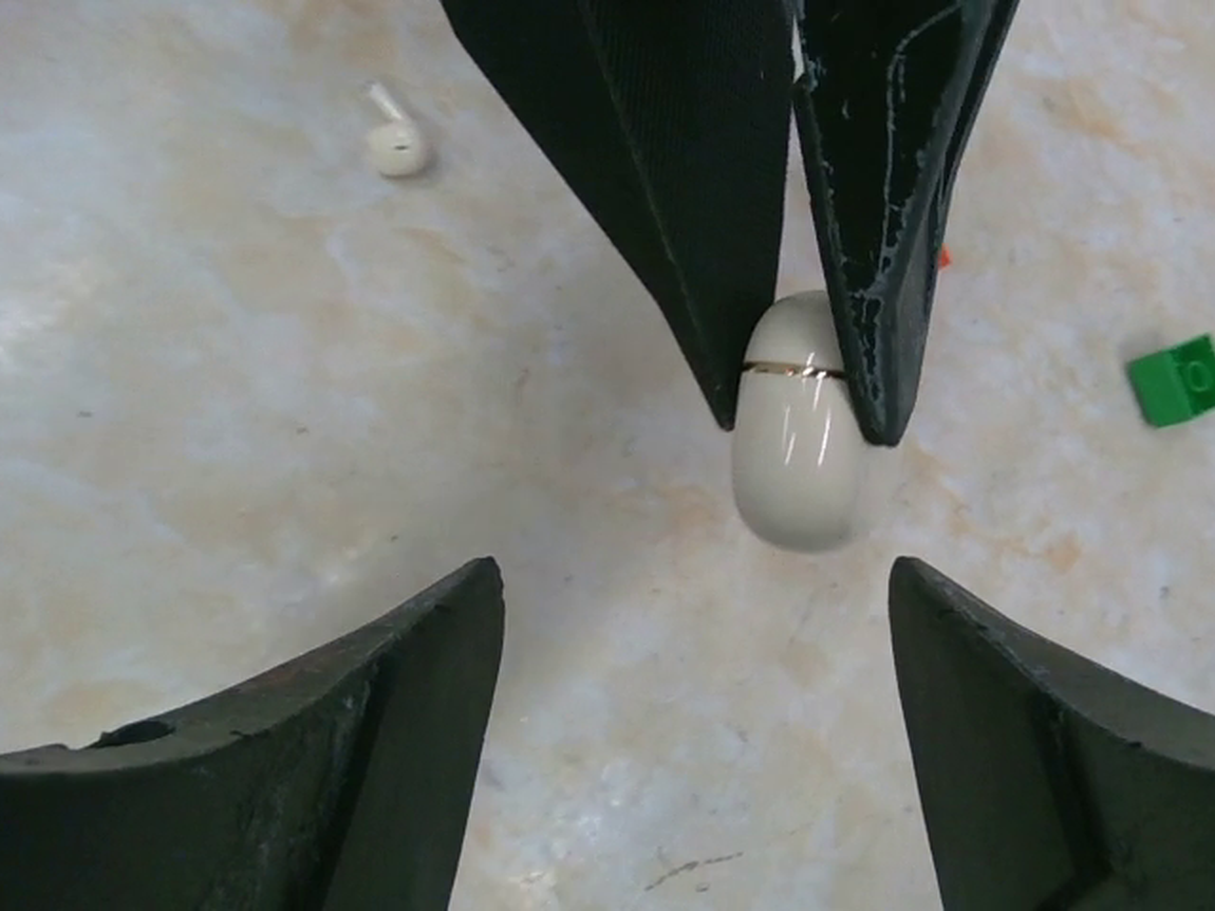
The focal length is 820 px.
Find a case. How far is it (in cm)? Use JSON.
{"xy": [794, 456], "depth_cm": 12.7}
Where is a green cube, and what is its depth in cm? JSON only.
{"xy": [1179, 378], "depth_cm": 34.2}
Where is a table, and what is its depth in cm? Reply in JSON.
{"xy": [198, 418], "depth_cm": 22.2}
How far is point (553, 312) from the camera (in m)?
0.266
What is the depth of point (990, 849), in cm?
9.6
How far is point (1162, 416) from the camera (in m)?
0.351
